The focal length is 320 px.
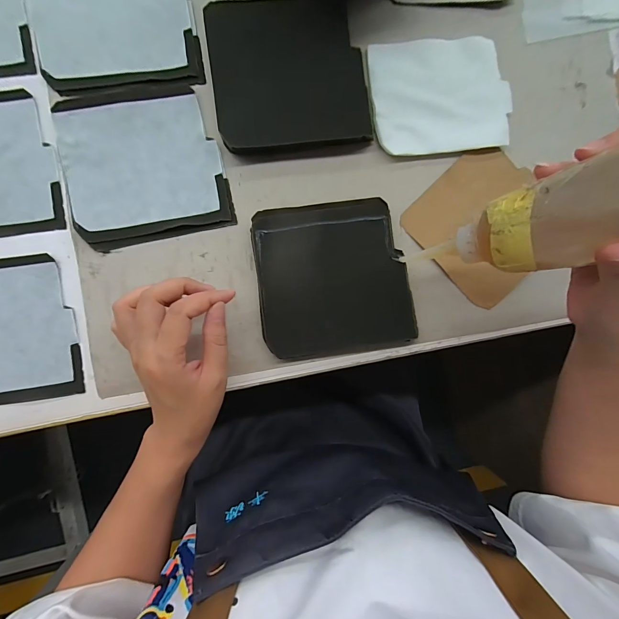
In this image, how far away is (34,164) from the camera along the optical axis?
0.293 metres

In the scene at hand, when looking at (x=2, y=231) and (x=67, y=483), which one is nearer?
(x=2, y=231)

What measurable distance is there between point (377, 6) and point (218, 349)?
35.4 centimetres

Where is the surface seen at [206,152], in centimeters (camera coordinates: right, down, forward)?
(-9.5, -14.5, 30.0)

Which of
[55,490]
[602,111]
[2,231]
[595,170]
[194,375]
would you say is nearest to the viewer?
[595,170]

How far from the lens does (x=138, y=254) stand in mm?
297

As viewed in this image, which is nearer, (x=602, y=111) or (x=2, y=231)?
(x=2, y=231)

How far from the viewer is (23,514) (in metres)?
0.852

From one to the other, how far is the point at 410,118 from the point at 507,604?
1.233 feet

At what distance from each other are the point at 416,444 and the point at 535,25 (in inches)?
18.79

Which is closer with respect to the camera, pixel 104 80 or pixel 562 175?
pixel 562 175

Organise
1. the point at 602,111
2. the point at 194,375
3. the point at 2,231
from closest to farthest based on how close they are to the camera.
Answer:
the point at 194,375, the point at 2,231, the point at 602,111

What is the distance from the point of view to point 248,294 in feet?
1.004

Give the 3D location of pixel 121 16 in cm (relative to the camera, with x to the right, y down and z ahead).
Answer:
(-17.0, -26.6, 29.4)

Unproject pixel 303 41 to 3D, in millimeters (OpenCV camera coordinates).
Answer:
(-5, -244, 295)

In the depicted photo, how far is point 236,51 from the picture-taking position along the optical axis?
11.24 inches

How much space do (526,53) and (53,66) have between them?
1.465 ft

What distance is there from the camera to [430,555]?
8.78 inches

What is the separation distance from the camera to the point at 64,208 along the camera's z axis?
292mm

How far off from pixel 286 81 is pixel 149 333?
0.250 m

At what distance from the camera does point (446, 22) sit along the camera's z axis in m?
0.315

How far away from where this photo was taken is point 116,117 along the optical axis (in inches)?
11.47

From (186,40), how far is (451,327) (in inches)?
14.39
